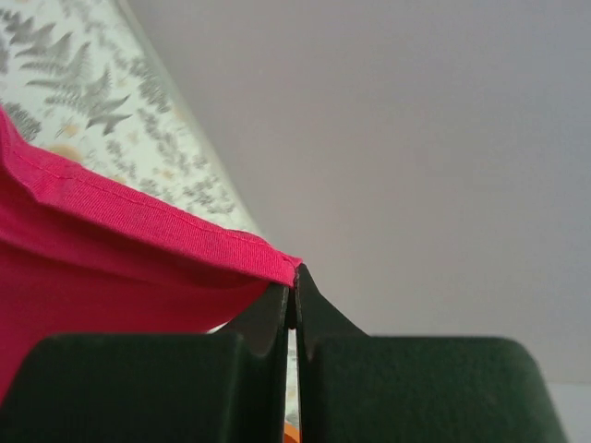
Operator: Am I right that point (288, 290) is closer to the camera than point (439, 136), or not? Write 1 for yes and 0 for no.
Robot: 1
Operator: What's farther from the viewpoint: point (259, 99) or point (320, 317)? Reply in plain English.
Robot: From the camera's viewpoint, the farther of point (259, 99) and point (320, 317) is point (259, 99).
Operator: Would you say point (160, 65) sits under 81 cm away from the camera? Write 1 for yes and 0 for no.
Robot: 1
Operator: please estimate depth for point (471, 299)
Reply in plain English.
Robot: In camera coordinates, point (471, 299) has a depth of 46.8 cm.
Operator: Please give distance of point (160, 65) from point (320, 317). Reply in plain English.
Robot: From point (160, 65) to point (320, 317) it is 53.0 cm.
Operator: Estimate the distance from the camera to point (169, 169). Reply in plain English.
Robot: The depth of point (169, 169) is 48.5 cm.
